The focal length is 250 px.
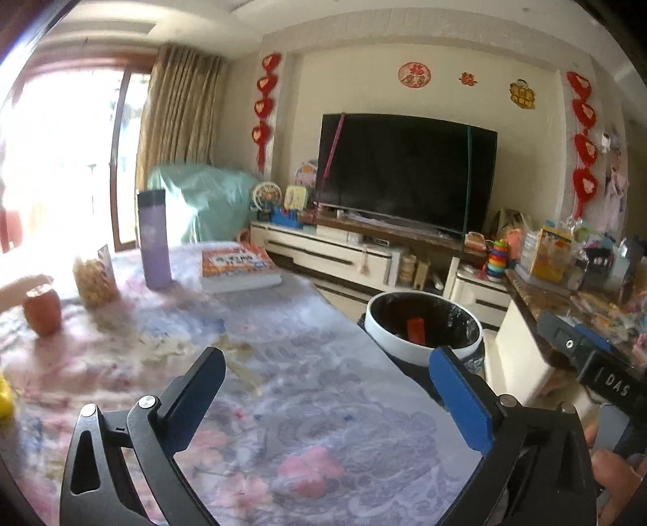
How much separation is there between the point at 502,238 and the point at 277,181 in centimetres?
178.1

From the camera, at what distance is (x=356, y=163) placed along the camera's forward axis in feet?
4.953

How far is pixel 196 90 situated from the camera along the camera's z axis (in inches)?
67.89

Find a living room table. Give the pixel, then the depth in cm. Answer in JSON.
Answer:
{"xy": [307, 405], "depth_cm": 22.8}

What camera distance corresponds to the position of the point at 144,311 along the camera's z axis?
32.8 cm

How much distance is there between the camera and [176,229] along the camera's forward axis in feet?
5.201

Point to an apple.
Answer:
(41, 312)

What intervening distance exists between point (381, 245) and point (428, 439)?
1389 millimetres

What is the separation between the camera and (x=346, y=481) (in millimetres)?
151

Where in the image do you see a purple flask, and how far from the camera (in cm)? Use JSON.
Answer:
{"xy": [154, 239], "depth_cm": 37.2}

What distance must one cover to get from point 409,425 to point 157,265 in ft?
1.553

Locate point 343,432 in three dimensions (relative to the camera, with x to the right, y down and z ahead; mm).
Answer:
(16, 144, 200)

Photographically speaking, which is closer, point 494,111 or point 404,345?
point 404,345

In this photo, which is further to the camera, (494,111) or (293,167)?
(293,167)

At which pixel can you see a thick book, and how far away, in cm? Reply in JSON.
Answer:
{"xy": [239, 267], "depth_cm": 46.8}

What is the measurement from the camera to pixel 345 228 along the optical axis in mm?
1510

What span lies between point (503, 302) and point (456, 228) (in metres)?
0.509

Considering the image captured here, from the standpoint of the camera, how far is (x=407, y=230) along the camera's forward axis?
1.444m

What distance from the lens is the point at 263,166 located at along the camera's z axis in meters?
1.958

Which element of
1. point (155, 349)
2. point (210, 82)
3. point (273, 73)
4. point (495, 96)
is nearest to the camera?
point (155, 349)

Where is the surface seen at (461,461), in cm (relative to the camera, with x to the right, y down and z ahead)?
(12.6, 17.2, 15.9)
